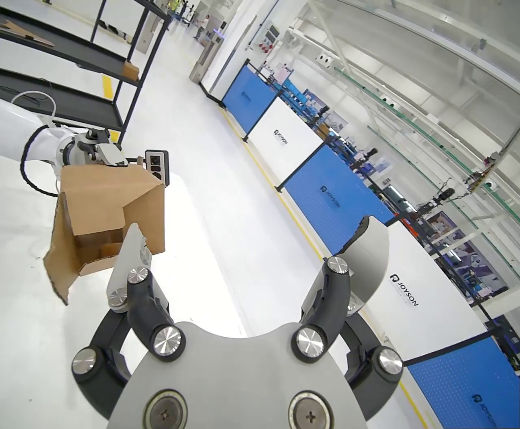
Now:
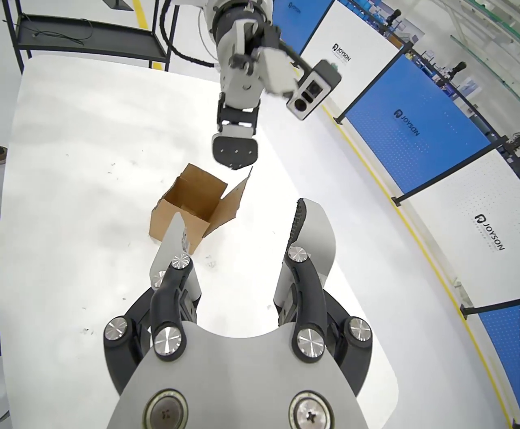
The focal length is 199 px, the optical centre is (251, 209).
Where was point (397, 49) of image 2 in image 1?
[321, 140]
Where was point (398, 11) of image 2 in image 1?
[327, 107]
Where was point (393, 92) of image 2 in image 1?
[320, 172]
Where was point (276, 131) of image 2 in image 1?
[222, 196]
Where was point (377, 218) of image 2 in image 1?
[311, 279]
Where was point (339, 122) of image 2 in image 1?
[279, 190]
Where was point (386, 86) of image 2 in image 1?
[315, 166]
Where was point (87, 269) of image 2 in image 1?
out of view
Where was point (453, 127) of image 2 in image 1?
[364, 202]
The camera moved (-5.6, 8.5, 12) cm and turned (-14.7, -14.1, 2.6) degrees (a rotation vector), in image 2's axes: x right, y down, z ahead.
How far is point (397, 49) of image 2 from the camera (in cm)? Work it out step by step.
In image 1: (321, 140)
Lens distortion: too large to triangulate
Estimated depth ≈ 197.6 cm
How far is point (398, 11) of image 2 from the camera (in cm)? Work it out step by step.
In image 1: (327, 107)
Lens distortion: too large to triangulate
Estimated depth ≈ 318.0 cm
